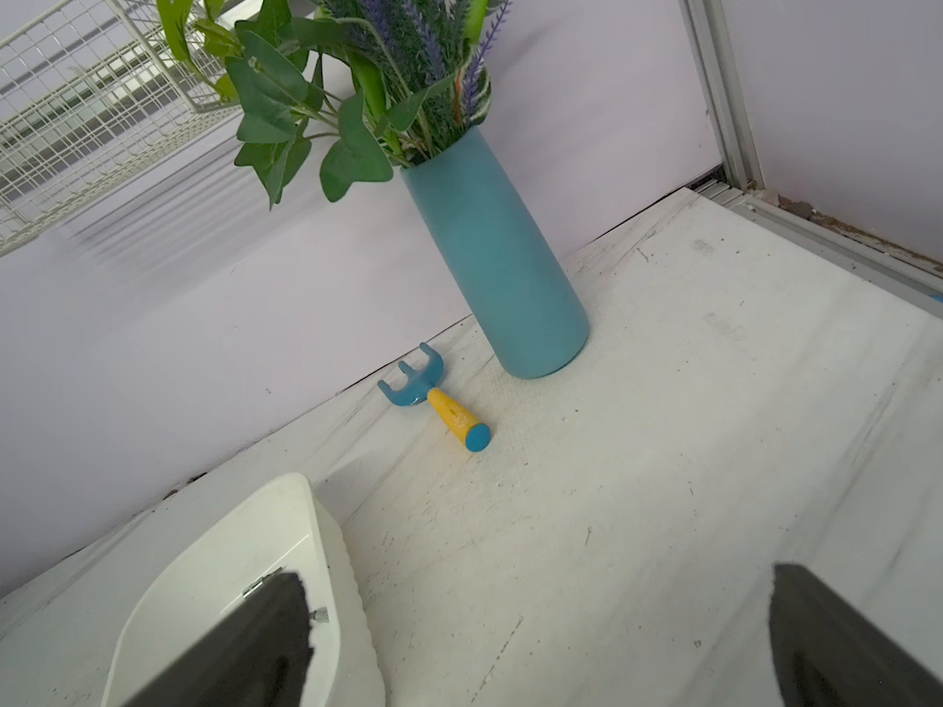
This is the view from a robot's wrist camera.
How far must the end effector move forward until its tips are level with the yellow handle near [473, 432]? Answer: 27.4 cm along the approach axis.
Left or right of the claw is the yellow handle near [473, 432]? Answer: Left, judging by the image.
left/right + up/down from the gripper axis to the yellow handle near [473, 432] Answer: You'd move 5.6 cm left and 18.3 cm down.
